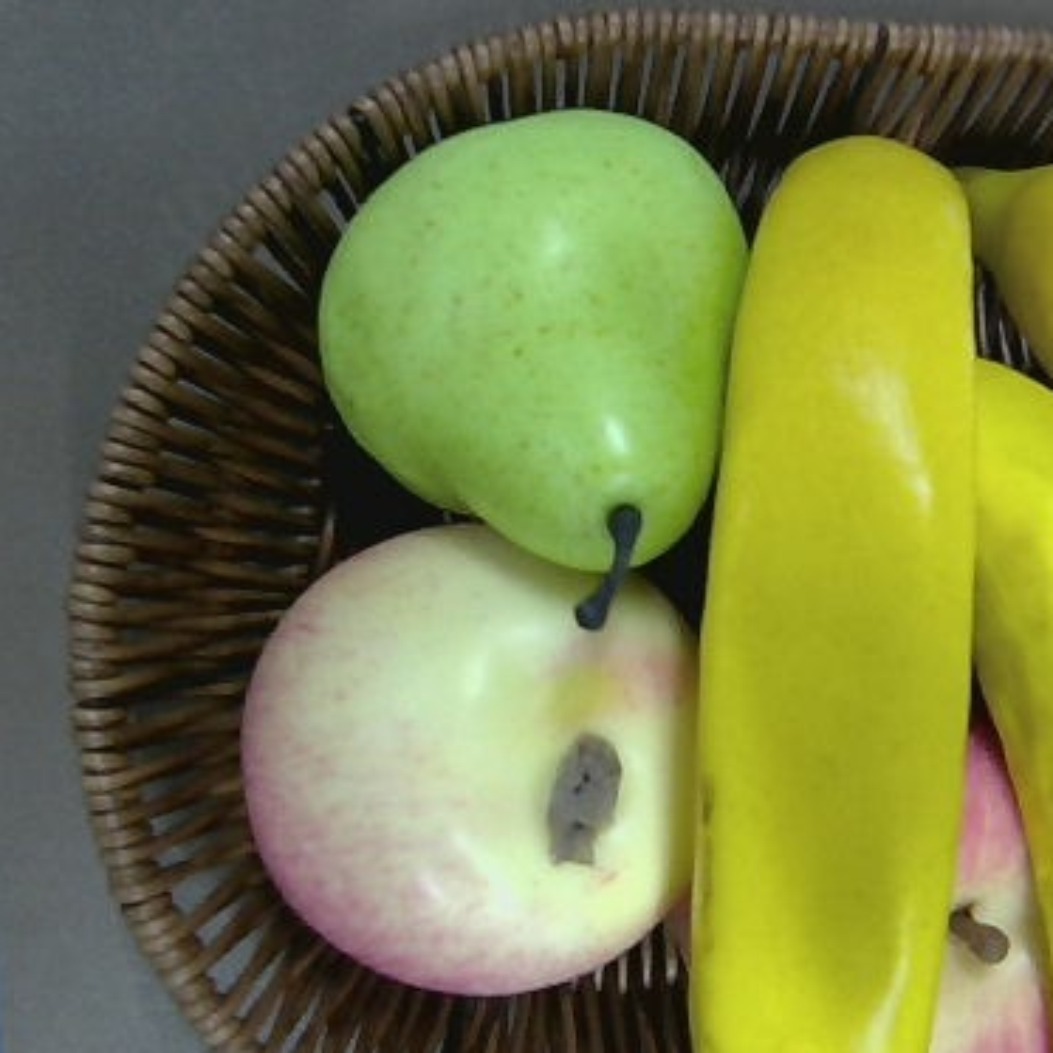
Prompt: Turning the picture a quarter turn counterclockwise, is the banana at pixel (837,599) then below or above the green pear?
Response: above

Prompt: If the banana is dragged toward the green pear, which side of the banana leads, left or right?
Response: left

